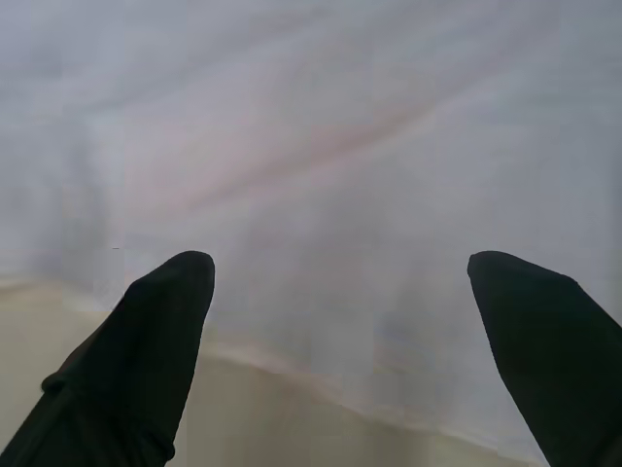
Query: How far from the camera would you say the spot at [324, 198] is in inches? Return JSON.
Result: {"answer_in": 7.0}
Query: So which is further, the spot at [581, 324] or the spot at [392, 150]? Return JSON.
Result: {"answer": "spot at [392, 150]"}
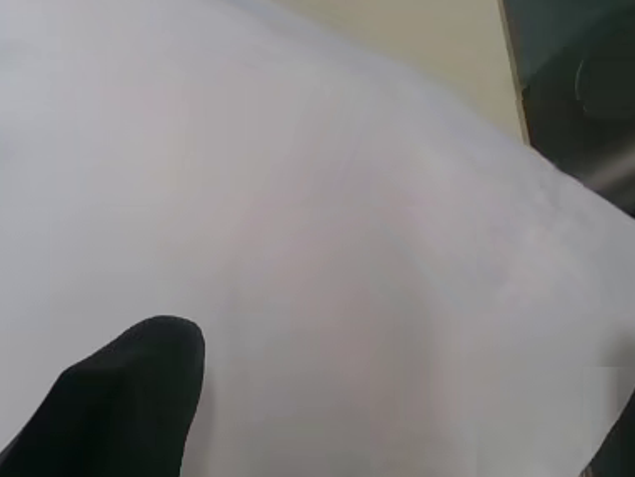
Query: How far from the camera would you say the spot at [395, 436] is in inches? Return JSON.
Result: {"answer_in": 4.0}
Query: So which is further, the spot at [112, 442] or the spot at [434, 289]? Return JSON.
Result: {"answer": "spot at [434, 289]"}
